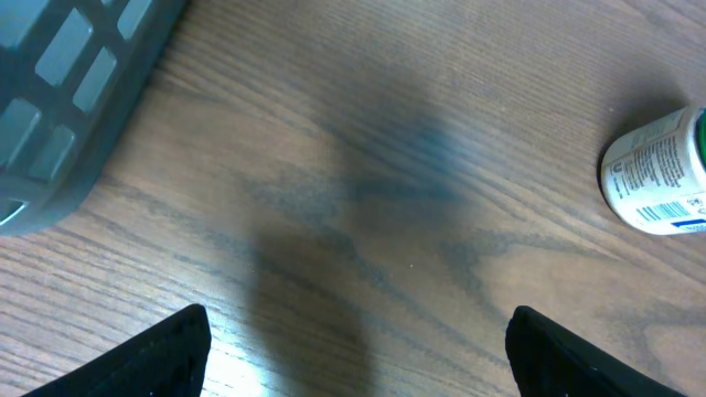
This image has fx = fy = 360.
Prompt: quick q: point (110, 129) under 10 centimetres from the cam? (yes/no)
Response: No.

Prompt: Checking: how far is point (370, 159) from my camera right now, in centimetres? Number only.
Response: 20.4

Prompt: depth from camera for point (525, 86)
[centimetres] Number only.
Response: 23.1

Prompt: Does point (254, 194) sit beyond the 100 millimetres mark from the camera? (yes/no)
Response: Yes.

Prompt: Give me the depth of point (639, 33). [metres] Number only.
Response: 0.255

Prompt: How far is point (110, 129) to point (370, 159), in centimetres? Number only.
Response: 13.4

